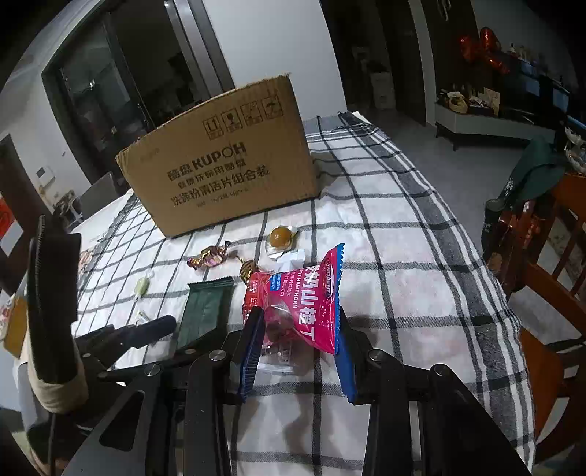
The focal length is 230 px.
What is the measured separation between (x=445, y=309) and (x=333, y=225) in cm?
14.2

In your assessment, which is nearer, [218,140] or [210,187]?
[218,140]

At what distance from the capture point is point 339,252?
0.114 meters

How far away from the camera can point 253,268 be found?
204mm

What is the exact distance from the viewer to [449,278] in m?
0.159

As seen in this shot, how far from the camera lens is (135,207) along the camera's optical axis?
0.497m

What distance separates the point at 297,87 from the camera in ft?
3.422

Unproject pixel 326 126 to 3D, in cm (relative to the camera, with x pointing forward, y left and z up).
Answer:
(47.0, -7.1, 29.7)

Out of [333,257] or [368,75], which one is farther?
[368,75]

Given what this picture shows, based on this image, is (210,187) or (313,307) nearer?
(313,307)

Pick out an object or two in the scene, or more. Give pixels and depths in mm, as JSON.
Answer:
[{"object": "cardboard box", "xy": [220, 176], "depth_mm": 242}, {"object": "pink hawthorn bag", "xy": [304, 304], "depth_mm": 112}]

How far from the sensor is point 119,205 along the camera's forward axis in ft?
1.925

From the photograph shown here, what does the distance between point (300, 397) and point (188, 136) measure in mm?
264

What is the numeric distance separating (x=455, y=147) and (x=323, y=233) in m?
2.253

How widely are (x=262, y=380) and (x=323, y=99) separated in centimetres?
138.5

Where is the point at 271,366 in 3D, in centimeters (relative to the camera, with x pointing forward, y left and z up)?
(15.5, 1.8, -8.6)

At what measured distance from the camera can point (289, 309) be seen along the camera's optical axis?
0.116 meters

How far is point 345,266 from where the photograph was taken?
19.9cm
